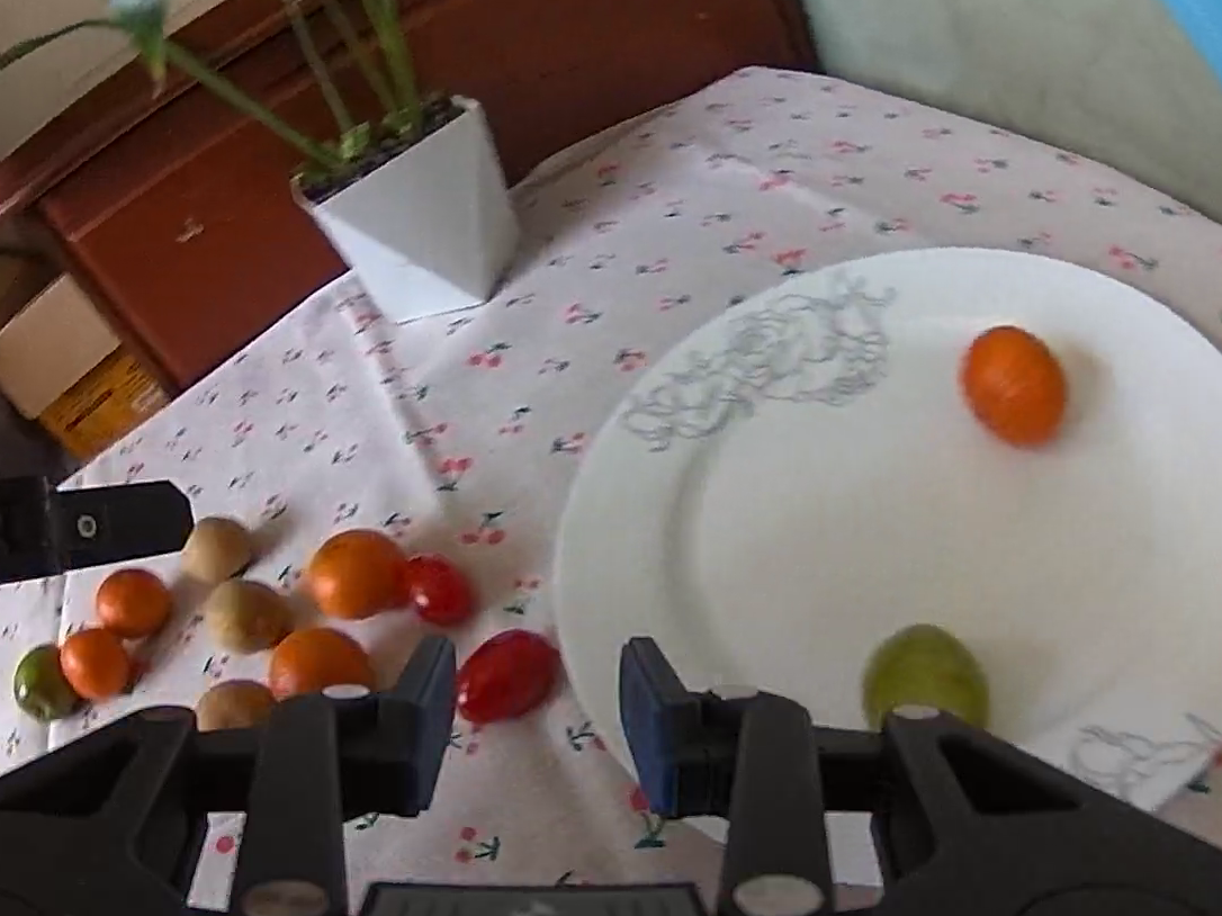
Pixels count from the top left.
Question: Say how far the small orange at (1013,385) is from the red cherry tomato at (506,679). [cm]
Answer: 15.8

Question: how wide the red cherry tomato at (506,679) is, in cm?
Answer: 3.1

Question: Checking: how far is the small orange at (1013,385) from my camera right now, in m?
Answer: 0.196

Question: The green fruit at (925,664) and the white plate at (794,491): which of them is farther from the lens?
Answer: white plate

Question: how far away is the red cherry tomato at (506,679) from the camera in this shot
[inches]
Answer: 8.7

